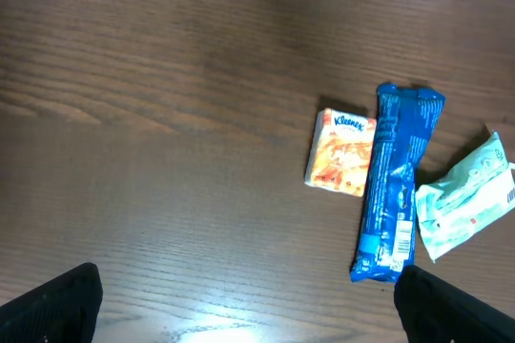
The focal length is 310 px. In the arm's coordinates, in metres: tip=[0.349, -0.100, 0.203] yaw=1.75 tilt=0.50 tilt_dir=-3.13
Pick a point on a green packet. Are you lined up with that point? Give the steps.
Green packet: at (463, 201)
Where the gripper would land: (225, 214)
Error right in the image ≈ 0.216 m
Error up in the image ≈ 0.017 m
Image right, in the arm's axes = (cos(yaw), sin(yaw)) = (cos(1.75), sin(1.75)) = (-0.178, 0.984)
Image up, in the arm's axes = (-sin(yaw), cos(yaw)) = (-0.984, -0.178)
Move = error right × image right + error up × image up = 0.216 × (-0.178, 0.984) + 0.017 × (-0.984, -0.178) = (-0.055, 0.210) m
New position = tip + move = (0.349, -0.100) + (-0.055, 0.210) = (0.294, 0.110) m
Length of the move = √((-0.055)² + 0.210²) = 0.217 m
Lined up (within 0.02 m)? 0.217 ≥ 0.02, so no
